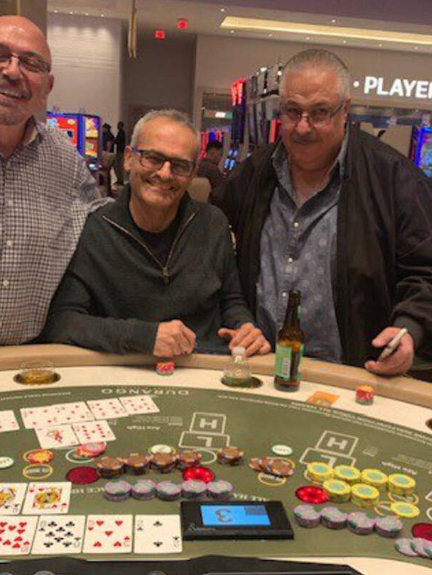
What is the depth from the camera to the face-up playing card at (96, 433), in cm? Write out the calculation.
Edge pixels: (75, 434), (113, 431)
True span across the line of sight ≈ 8.4 cm
Span in pixels = √((113 - 75)² + (434 - 431)²) = 38 px
Focal length ≈ 680 px
Depth = focal length · true span / span in pixels = 680 · 8.4 / 38 = 150.3 cm
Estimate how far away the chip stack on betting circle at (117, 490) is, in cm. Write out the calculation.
Edge pixels: (103, 490), (131, 490)
True span across the line of sight ≈ 5.1 cm
Span in pixels = 131 - 103 = 28 px
Depth = focal length · true span / span in pixels = 680 · 5.1 / 28 = 123.9 cm
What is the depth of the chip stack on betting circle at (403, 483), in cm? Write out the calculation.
Edge pixels: (387, 483), (416, 483)
True span across the line of sight ≈ 5.6 cm
Span in pixels = 416 - 387 = 29 px
Depth = focal length · true span / span in pixels = 680 · 5.6 / 29 = 131.3 cm
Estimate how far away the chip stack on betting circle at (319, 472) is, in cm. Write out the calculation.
Edge pixels: (305, 472), (333, 472)
True span across the line of sight ≈ 5.6 cm
Span in pixels = 333 - 305 = 28 px
Depth = focal length · true span / span in pixels = 680 · 5.6 / 28 = 136.0 cm
